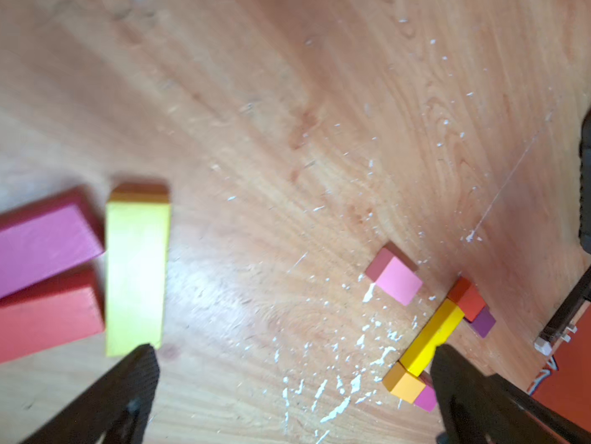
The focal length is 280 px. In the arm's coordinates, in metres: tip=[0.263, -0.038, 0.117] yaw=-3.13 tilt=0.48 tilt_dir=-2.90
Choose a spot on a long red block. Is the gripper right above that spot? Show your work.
Long red block: pixel (49, 316)
Where the gripper would land: (220, 230)
Error right in the picture ~ -0.089 m
Error up in the picture ~ -0.019 m
Picture right, in the arm's axes = (cos(yaw), sin(yaw)) = (cos(-3.13), sin(-3.13)) = (-1.000, -0.012)
Picture up, in the arm's axes = (-sin(yaw), cos(yaw)) = (0.012, -1.000)
Move = error right * picture right + error up * picture up = -0.089 * (-1.000, -0.012) + (-0.019) * (0.012, -1.000) = (0.089, 0.020) m
Target = tip + move = (0.263, -0.038) + (0.089, 0.020) = (0.352, -0.018) m
Distance to move = sqrt(0.089**2 + 0.020**2) = 0.091 m
Lined up (within 0.02 m)? 0.091 >= 0.02, so no
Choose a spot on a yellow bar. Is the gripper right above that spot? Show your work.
Yellow bar: pixel (139, 214)
Where the gripper would land: (220, 230)
Error right in the picture ~ -0.043 m
Error up in the picture ~ 0.023 m
Picture right, in the arm's axes = (cos(yaw), sin(yaw)) = (cos(-3.13), sin(-3.13)) = (-1.000, -0.012)
Picture up, in the arm's axes = (-sin(yaw), cos(yaw)) = (0.012, -1.000)
Move = error right * picture right + error up * picture up = -0.043 * (-1.000, -0.012) + 0.023 * (0.012, -1.000) = (0.043, -0.022) m
Target = tip + move = (0.263, -0.038) + (0.043, -0.022) = (0.306, -0.060) m
Distance to move = sqrt(0.043**2 + (-0.022)**2) = 0.048 m
Lined up (within 0.02 m)? 0.048 >= 0.02, so no
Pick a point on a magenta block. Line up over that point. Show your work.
Magenta block: pixel (390, 274)
Where the gripper would land: (220, 230)
Error right in the picture ~ 0.138 m
Error up in the picture ~ -0.064 m
Picture right, in the arm's axes = (cos(yaw), sin(yaw)) = (cos(-3.13), sin(-3.13)) = (-1.000, -0.012)
Picture up, in the arm's axes = (-sin(yaw), cos(yaw)) = (0.012, -1.000)
Move = error right * picture right + error up * picture up = 0.138 * (-1.000, -0.012) + (-0.064) * (0.012, -1.000) = (-0.139, 0.062) m
Target = tip + move = (0.263, -0.038) + (-0.139, 0.062) = (0.124, 0.024) m
Distance to move = sqrt((-0.139)**2 + 0.062**2) = 0.152 m
Lined up before moving (within 0.02 m)? 0.152 >= 0.02, so no
